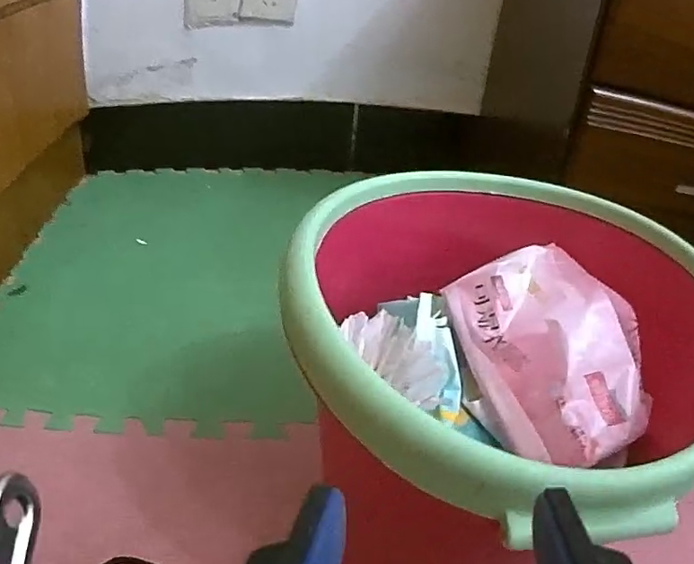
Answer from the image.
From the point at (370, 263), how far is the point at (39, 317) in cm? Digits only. 47.4
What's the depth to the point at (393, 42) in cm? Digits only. 81.5
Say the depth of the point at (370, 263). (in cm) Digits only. 34.5
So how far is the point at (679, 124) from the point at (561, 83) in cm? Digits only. 13.8
